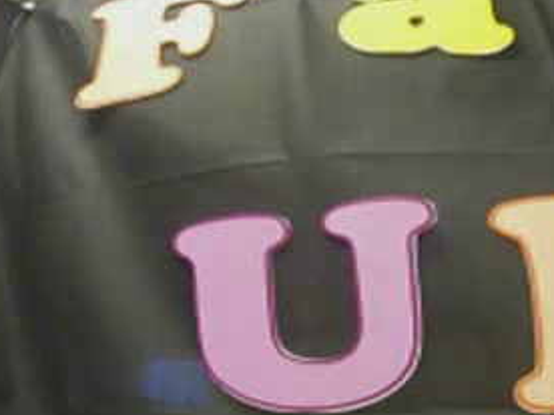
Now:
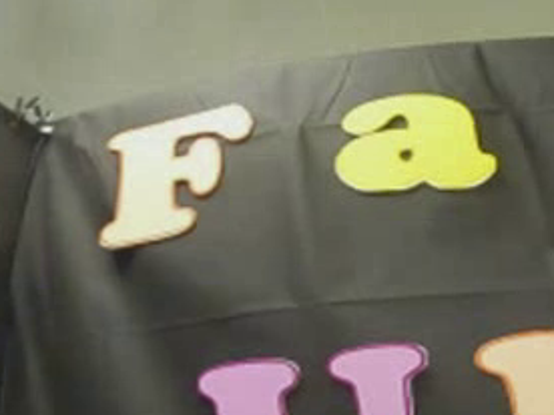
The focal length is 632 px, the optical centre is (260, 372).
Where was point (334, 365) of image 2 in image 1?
[329, 221]
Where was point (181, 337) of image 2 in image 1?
[159, 193]
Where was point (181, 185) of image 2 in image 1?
[168, 46]
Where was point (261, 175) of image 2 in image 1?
[256, 36]
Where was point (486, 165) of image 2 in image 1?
[503, 35]
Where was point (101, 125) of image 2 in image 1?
out of view
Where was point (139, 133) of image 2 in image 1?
[126, 1]
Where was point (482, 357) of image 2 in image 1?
[497, 218]
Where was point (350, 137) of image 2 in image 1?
[355, 3]
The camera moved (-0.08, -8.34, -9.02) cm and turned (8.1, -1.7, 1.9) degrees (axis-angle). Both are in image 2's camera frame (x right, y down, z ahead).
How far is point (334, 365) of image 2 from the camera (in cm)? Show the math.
In image 1: (329, 221)
Lens distortion: too large to triangulate
Depth by eye ≈ 80.9 cm
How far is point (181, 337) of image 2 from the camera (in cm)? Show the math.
In image 1: (159, 193)
Lens distortion: too large to triangulate
Depth by eye ≈ 91.1 cm
